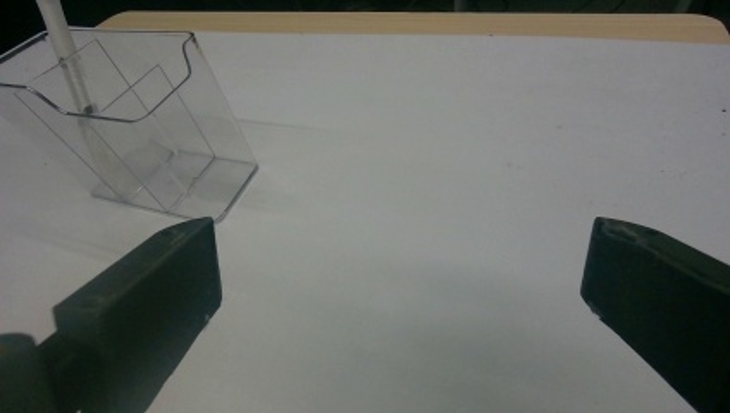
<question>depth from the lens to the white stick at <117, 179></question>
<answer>About 238 mm from the camera.</answer>
